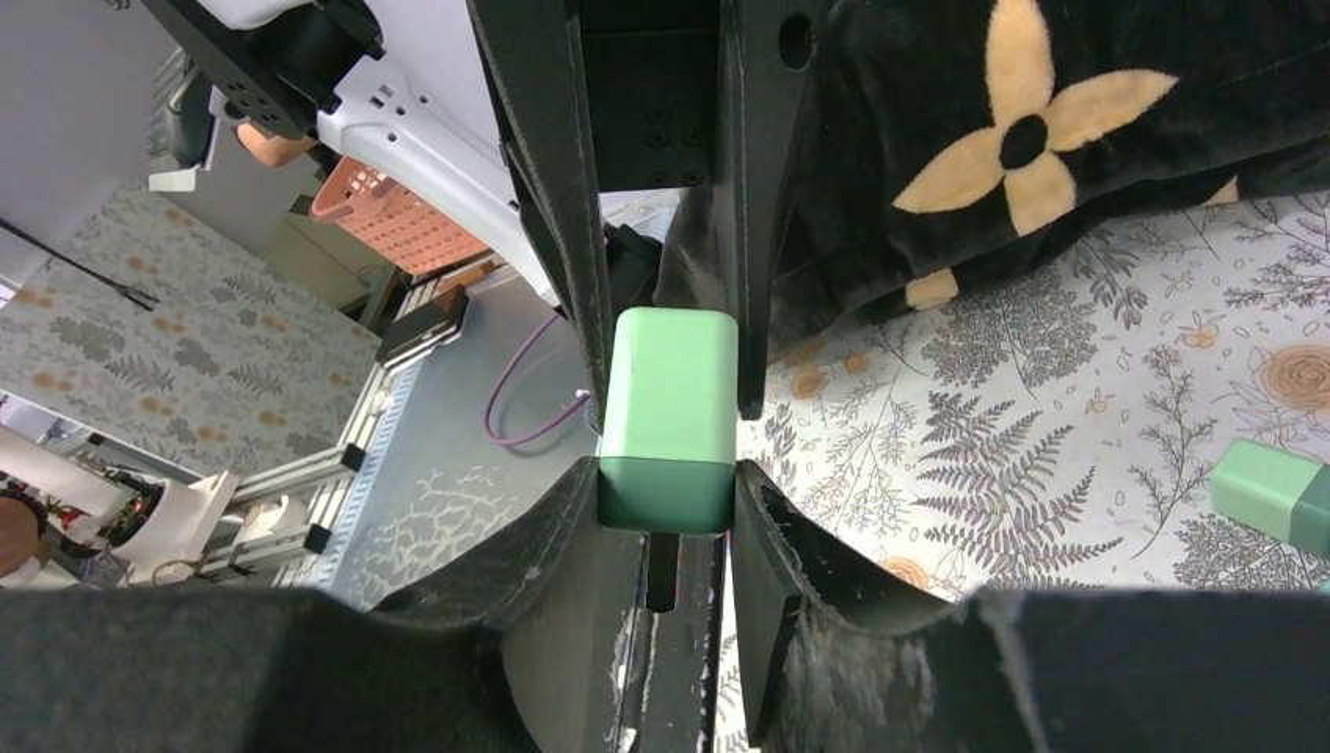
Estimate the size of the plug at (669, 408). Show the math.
True span ≈ 4.5 cm
Edge pixels: (661, 533), (676, 309)
Apparent span = √((676 − 661)² + (533 − 309)²) = 225 px
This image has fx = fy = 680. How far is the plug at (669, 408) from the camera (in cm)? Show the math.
Depth = focal length × true span / apparent span = 680 × 4.5 / 225 = 13.6 cm
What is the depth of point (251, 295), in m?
2.13
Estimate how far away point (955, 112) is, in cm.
38.1
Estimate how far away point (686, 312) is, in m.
0.14
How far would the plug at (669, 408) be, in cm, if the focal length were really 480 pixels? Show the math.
Depth = focal length × true span / apparent span = 480 × 4.5 / 225 = 9.6 cm
